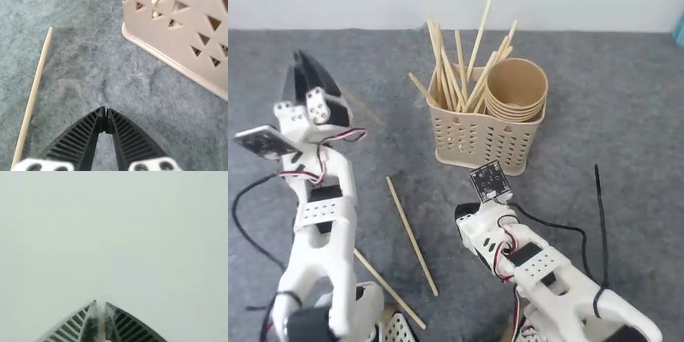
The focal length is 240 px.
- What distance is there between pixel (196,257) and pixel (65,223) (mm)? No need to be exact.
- Looks like 183 millimeters.
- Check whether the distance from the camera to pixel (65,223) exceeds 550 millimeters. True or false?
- False.
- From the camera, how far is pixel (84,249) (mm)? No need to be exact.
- 332 millimeters or so.
